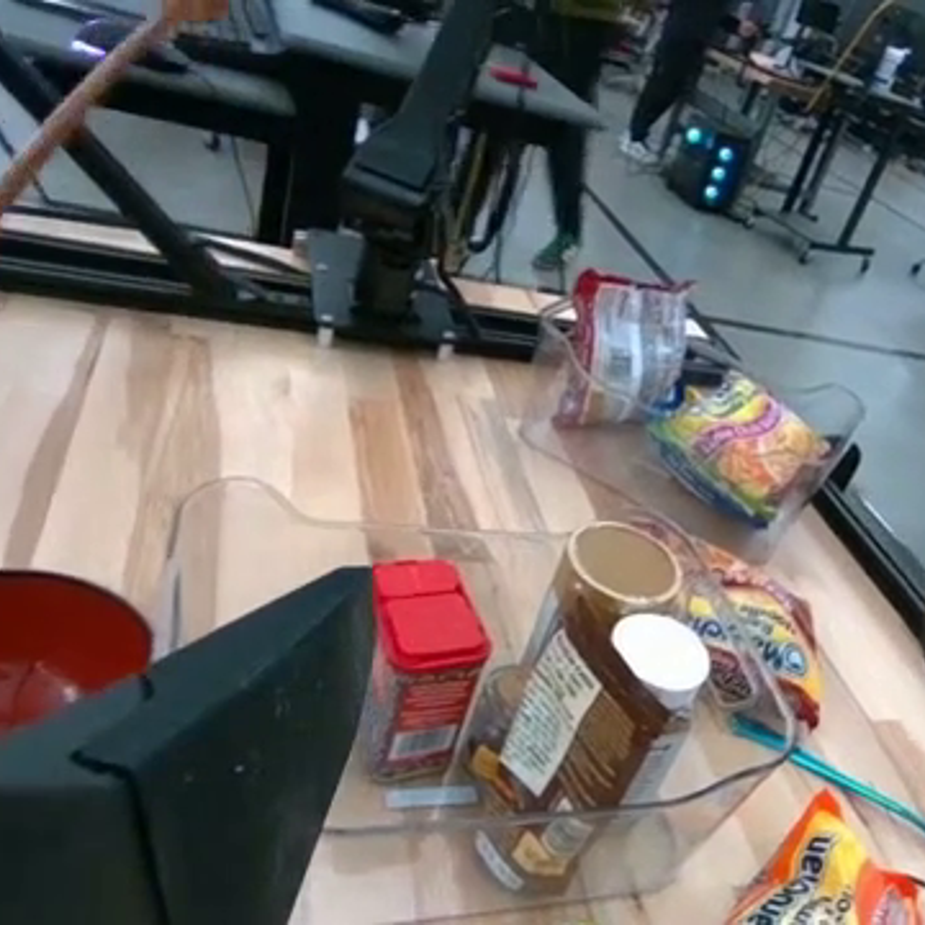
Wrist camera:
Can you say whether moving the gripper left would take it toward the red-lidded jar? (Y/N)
Y.
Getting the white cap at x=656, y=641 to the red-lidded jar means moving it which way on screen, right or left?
left
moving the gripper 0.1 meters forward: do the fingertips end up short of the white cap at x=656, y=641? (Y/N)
Y.
